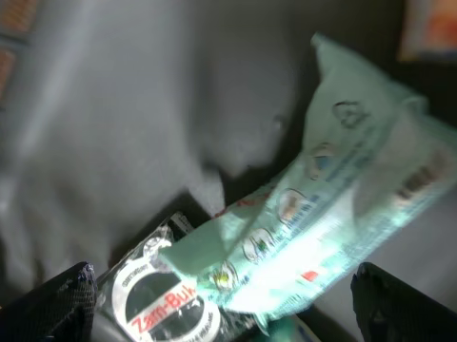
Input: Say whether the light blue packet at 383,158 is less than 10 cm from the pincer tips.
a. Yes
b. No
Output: a. Yes
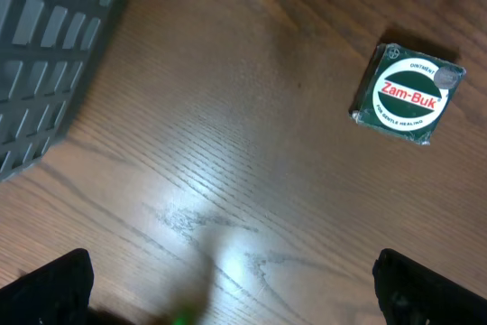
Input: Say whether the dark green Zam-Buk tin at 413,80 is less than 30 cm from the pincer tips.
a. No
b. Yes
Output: b. Yes
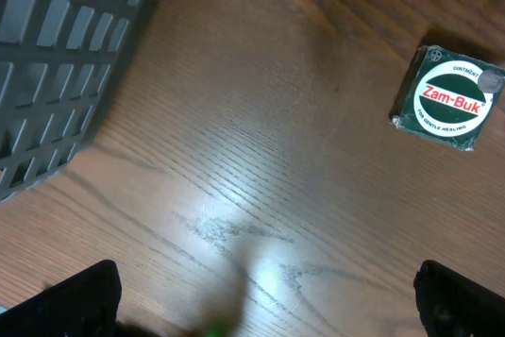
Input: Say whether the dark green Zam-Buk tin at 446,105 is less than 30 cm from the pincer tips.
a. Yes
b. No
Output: a. Yes
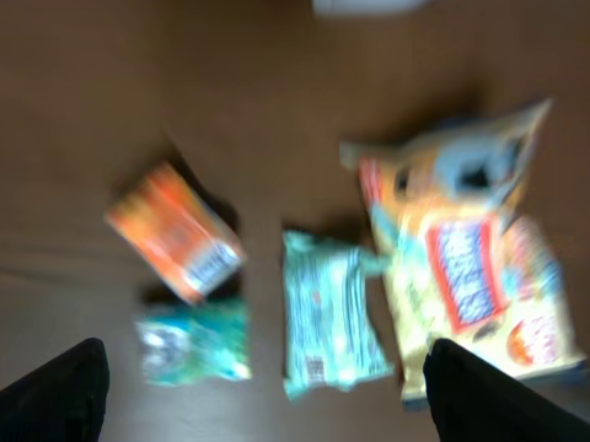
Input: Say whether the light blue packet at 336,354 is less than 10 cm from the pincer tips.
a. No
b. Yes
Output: a. No
